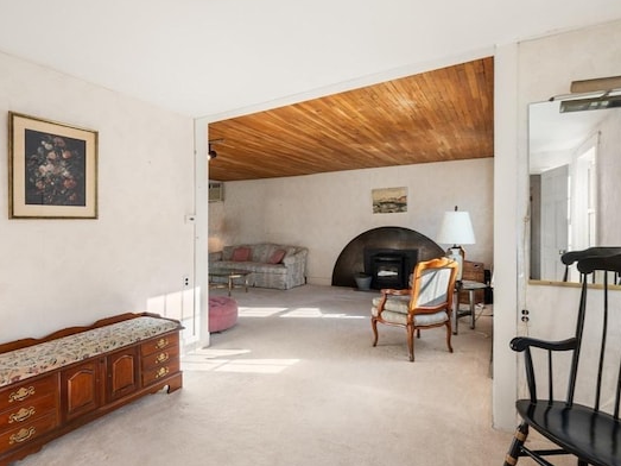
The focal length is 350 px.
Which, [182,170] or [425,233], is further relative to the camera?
[425,233]

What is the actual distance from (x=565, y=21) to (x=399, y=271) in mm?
5154

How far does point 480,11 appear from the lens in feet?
6.01

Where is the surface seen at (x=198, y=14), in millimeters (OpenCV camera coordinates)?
(-585, -1140, 1832)

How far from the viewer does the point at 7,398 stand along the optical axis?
178 centimetres

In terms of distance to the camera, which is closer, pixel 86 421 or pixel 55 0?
pixel 55 0

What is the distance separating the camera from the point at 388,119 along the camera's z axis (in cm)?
387

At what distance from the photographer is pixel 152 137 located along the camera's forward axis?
10.2 feet

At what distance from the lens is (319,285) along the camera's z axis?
24.8 feet

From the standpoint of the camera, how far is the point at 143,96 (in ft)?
9.67

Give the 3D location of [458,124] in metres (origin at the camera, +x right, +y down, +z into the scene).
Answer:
(1.69, -1.24, 4.08)

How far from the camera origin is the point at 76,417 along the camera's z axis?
2.08 meters

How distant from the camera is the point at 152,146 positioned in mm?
3121

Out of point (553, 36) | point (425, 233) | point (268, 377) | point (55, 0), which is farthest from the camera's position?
point (425, 233)

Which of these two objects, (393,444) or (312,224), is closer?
(393,444)

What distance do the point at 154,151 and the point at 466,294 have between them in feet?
16.7

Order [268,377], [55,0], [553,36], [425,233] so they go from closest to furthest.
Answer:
[55,0] → [553,36] → [268,377] → [425,233]

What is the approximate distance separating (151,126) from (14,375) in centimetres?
213

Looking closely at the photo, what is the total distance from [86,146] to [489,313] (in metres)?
5.27

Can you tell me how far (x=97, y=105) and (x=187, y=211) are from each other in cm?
118

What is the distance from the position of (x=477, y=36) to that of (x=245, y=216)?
710 cm

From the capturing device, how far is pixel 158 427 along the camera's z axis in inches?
86.5

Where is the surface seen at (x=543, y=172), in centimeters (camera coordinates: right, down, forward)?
(136, -35, 210)
